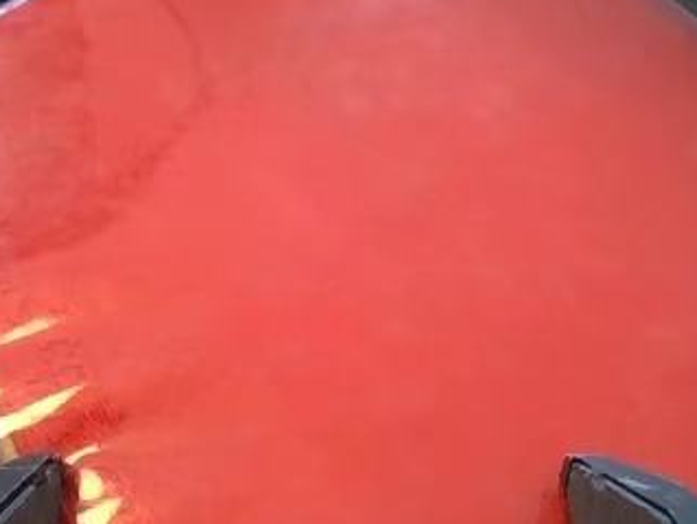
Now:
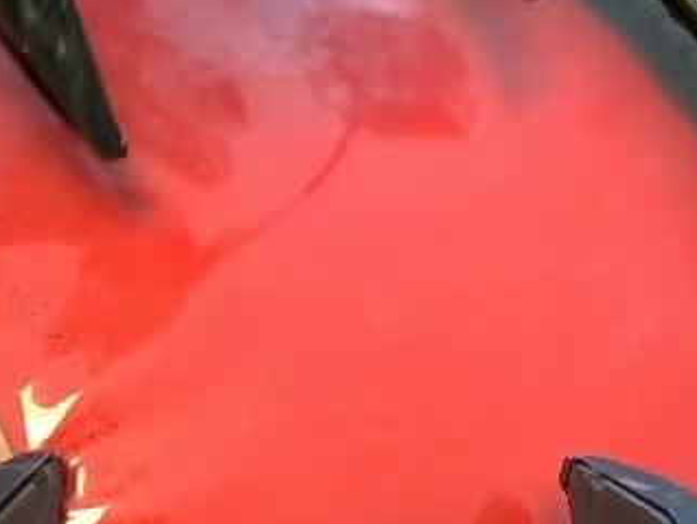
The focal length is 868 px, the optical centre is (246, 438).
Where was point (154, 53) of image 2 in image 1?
[177, 71]
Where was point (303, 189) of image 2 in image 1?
[323, 192]
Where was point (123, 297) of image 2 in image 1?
[133, 303]
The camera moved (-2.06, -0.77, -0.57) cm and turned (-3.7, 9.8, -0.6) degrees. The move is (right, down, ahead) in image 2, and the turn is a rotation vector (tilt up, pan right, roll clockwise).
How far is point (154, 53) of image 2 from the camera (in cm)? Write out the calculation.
Match in image 1: (177, 71)
Lens distortion: small
Corrected for the turn = (177, 71) rotated by (3.7, -9.8, 0.6) degrees = (24, -11)
Shift in x = 24 − 154 = -130 px
Pixels from centre = 24 − 246 = -222 px
Depth = (focal length × move right − pixels from centre × move ahead) ÷ shift = (868 × (-2.06) − (-222) × (-0.57)) ÷ (-130) = (-1788.08 − 126.54) ÷ (-130) = -1914.62 ÷ (-130) = 14.7 cm
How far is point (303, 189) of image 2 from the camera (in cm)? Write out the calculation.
Match in image 1: (323, 192)
Lens distortion: small
Corrected for the turn = (323, 192) rotated by (3.7, -9.8, 0.6) degrees = (177, 130)
Shift in x = 177 − 303 = -126 px
Pixels from centre = 177 − 246 = -69 px
Depth = (focal length × move right − pixels from centre × move ahead) ÷ shift = (868 × (-2.06) − (-69) × (-0.57)) ÷ (-126) = (-1788.08 − 39.33) ÷ (-126) = -1827.41 ÷ (-126) = 14.5 cm
